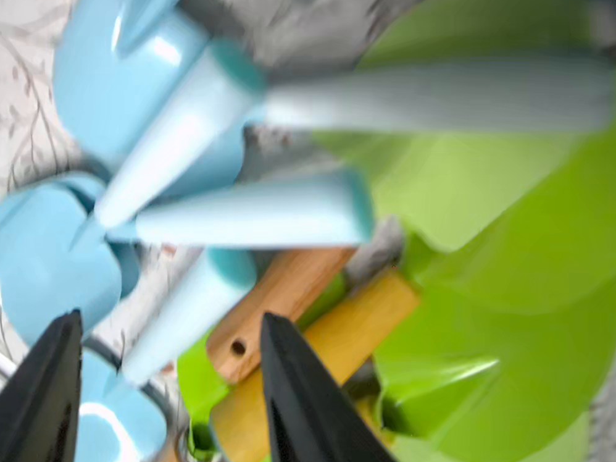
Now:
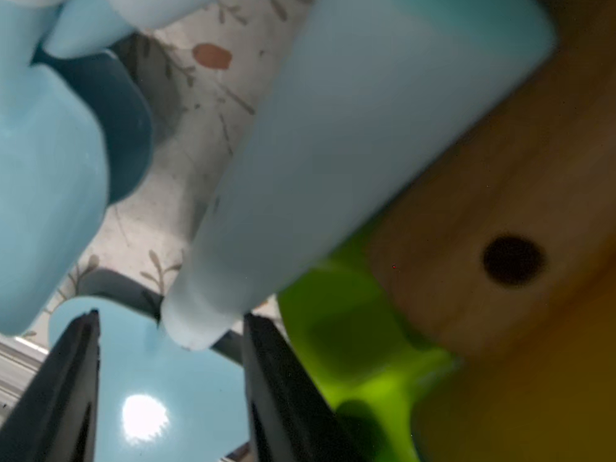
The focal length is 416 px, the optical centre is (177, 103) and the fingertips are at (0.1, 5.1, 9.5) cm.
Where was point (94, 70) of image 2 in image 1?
[121, 248]
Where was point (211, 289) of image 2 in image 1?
[150, 351]
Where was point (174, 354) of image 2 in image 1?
[122, 391]
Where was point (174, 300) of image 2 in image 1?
[130, 358]
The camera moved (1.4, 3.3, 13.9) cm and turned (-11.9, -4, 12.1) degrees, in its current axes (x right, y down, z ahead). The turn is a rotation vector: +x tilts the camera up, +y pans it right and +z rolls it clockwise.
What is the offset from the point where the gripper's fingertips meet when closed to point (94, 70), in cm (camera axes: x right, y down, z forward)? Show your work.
Match in image 1: (121, 248)
Lens distortion: small, but non-square pixels can throw off triangulation
Depth by eye ~ 8.6 cm
Right of the camera = (x - centre x) * depth / focal length = (94 - 177) * 8.6 / 416 = -1.7 cm
Down from the camera = (y - centre y) * depth / focal length = (70 - 103) * 8.6 / 416 = -0.7 cm
Offset = (right, down, depth) - fingertips = (-1.7, -0.7, 8.6) - (0.1, 5.1, 9.5) = (-1.8, -5.8, -0.9) cm
Between the fingers? no
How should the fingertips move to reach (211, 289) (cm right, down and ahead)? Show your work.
Match in image 1: (150, 351)
Lens distortion: small, but non-square pixels can throw off triangulation
Depth by eye ~ 9.0 cm
Right of the camera ~ 0.7 cm
Down from the camera ~ 3.8 cm
Offset = (right, down, depth) - fingertips = (0.7, 3.8, 9.0) - (0.1, 5.1, 9.5) = (0.6, -1.3, -0.5) cm
Between the fingers? maybe
